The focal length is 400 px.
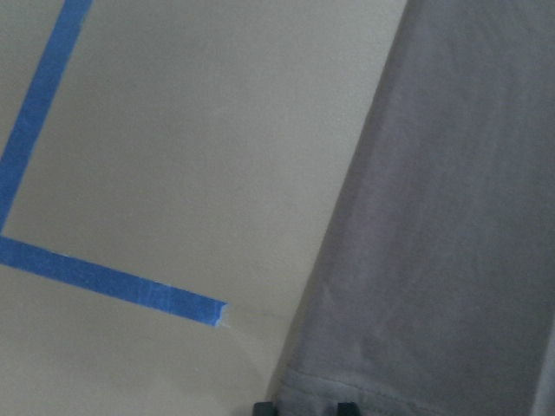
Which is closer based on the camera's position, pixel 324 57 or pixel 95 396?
pixel 95 396

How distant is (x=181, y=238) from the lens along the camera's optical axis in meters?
0.162

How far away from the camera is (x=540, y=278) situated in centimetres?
18.0

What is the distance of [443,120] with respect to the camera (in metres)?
0.179

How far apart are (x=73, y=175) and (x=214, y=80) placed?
68mm

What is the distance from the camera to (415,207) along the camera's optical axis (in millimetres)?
175

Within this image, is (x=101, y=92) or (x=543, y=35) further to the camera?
(x=543, y=35)

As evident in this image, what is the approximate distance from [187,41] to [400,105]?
0.311ft

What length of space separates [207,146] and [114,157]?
0.037 metres

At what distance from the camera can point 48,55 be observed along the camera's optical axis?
0.160 meters

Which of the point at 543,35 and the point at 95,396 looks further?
the point at 543,35

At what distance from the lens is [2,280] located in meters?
0.152

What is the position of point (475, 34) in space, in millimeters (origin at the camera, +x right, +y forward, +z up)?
(91, 184, 81)

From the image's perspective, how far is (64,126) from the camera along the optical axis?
6.25 inches

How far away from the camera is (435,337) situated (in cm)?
17.2

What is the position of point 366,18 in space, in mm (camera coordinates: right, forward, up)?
(39, 178, 85)

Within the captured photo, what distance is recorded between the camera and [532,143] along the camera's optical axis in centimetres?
18.4

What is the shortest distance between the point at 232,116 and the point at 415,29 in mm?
92

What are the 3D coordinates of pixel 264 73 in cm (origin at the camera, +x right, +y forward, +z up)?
(-0.6, 17.1, 5.8)

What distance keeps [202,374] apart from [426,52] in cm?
16.8

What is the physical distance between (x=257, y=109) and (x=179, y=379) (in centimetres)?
11.3
